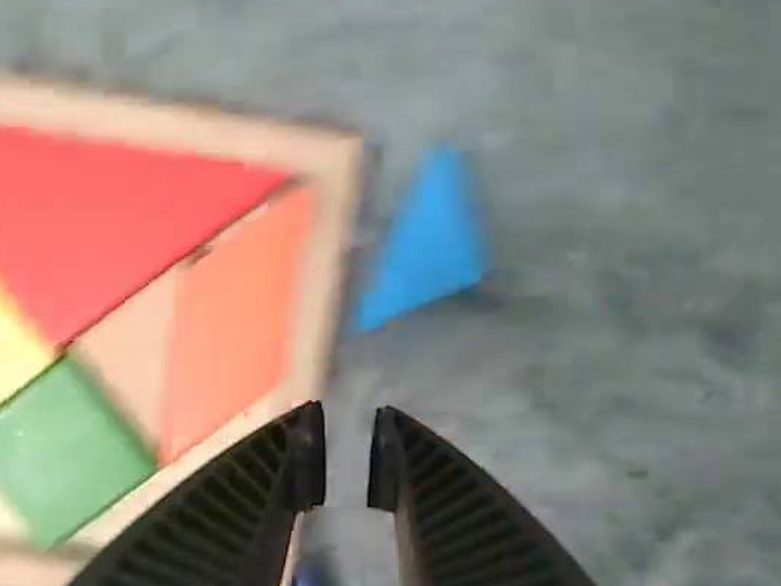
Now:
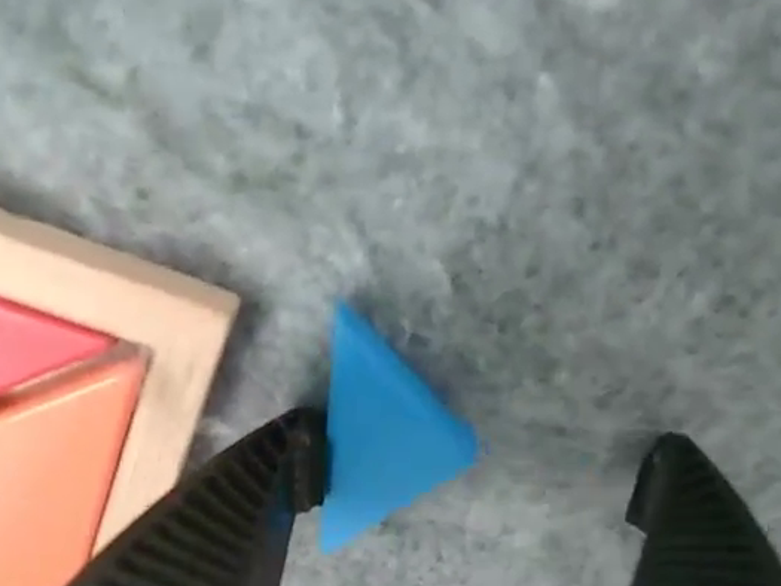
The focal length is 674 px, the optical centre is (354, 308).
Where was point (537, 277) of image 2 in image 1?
[532, 85]
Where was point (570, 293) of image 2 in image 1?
[556, 91]
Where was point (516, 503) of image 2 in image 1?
[570, 260]
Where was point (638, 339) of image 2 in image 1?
[611, 112]
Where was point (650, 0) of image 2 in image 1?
out of view
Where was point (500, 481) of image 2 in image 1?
[553, 245]
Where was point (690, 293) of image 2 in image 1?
[633, 71]
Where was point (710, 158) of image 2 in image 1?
out of view
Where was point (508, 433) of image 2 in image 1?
[547, 204]
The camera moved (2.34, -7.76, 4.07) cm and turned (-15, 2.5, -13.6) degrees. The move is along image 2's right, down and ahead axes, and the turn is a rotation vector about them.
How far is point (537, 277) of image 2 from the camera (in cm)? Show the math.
Match in image 1: (532, 85)
Lens distortion: small
Corrected for the turn = (532, 85) rotated by (15, -2.5, 13.6) degrees = (596, -75)
Parallax in y = -75 - 277 = -352 px
Pixels from centre = -75 - 308 = -383 px
Depth = (focal length * move down - pixels from centre * move ahead) / parallax = (674 * (-7.76) - (-383) * 4.07) / (-352) = (-5230.24 - (-1558.81)) / (-352) = -3671.43 / (-352) = 10.4 cm
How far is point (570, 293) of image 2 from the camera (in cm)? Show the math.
Match in image 1: (556, 91)
Lens distortion: small
Corrected for the turn = (556, 91) rotated by (15, -2.5, 13.6) degrees = (619, -61)
Parallax in y = -61 - 293 = -354 px
Pixels from centre = -61 - 308 = -369 px
Depth = (focal length * move down - pixels from centre * move ahead) / parallax = (674 * (-7.76) - (-369) * 4.07) / (-354) = (-5230.24 - (-1501.83)) / (-354) = -3728.41 / (-354) = 10.5 cm
